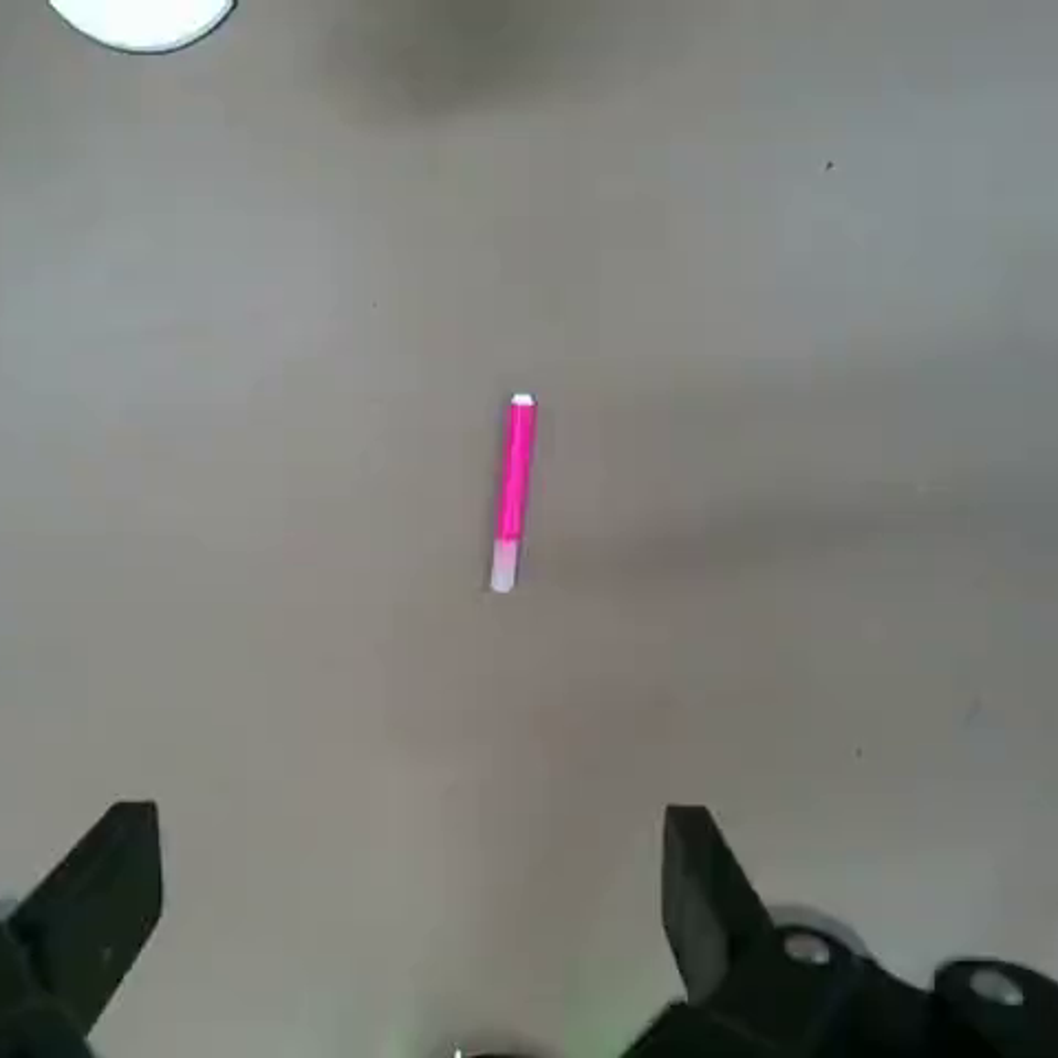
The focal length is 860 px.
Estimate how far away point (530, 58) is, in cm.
51.7
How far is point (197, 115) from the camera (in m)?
0.522
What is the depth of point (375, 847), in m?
0.634
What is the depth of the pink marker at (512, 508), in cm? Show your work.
Physical span ≈ 13.3 cm
Edges: (503, 592), (525, 393)
Apparent span = √((525 − 503)² + (592 − 393)²) = 200 px
Depth = focal length × physical span ÷ apparent span = 860 × 13.3 ÷ 200 = 57.2 cm
